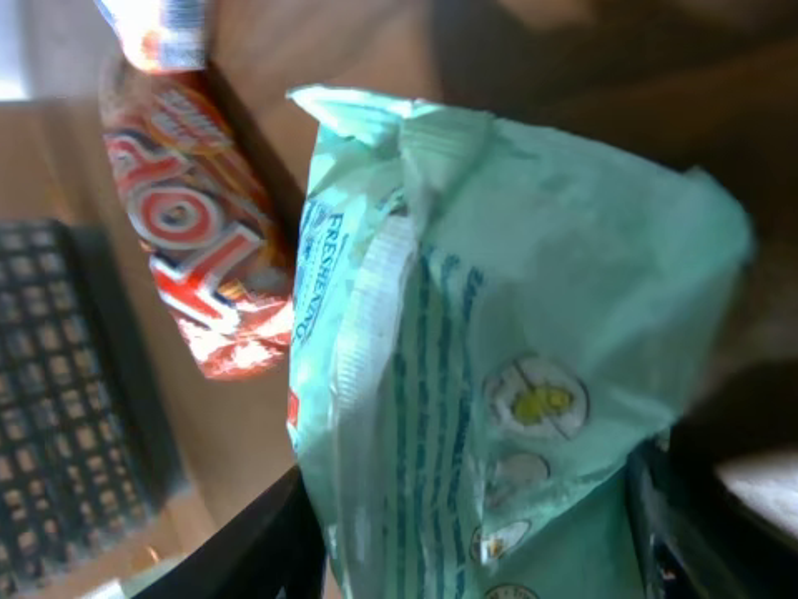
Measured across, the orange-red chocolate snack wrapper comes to 4.0cm.
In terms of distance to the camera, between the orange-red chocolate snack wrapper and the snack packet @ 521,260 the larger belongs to the orange-red chocolate snack wrapper.
